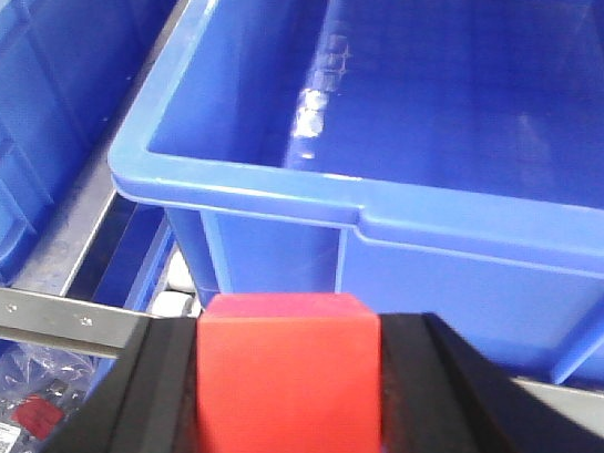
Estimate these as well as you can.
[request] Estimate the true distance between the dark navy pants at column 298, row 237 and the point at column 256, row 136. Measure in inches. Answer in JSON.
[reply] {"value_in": null}
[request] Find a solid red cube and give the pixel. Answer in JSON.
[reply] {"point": [287, 366]}
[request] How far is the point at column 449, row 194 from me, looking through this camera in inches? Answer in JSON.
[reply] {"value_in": 9.1}
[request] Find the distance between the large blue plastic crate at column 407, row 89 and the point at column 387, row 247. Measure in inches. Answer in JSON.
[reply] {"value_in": 12.2}
